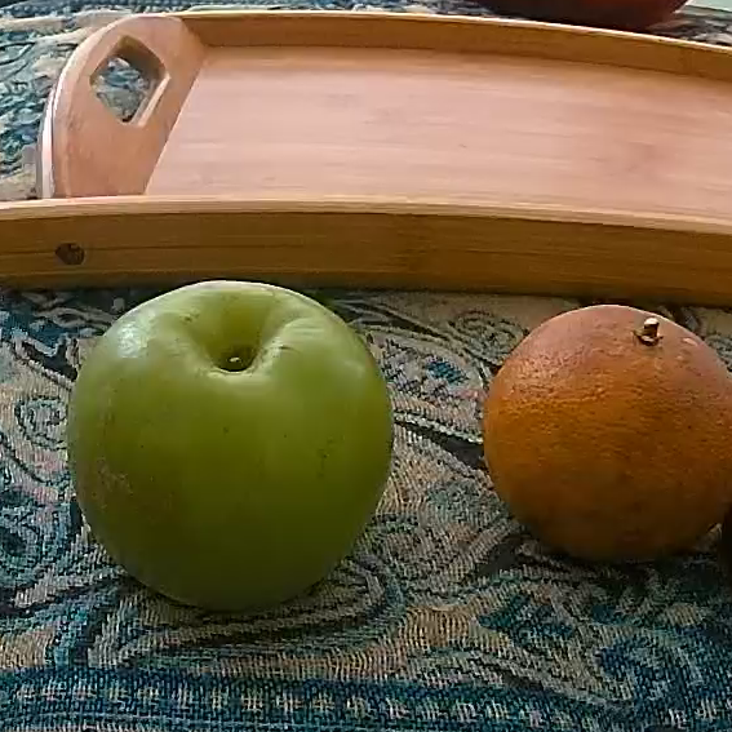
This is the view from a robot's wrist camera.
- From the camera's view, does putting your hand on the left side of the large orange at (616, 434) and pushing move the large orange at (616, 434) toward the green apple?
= no
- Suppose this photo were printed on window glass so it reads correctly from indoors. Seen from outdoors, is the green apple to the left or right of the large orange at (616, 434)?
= right
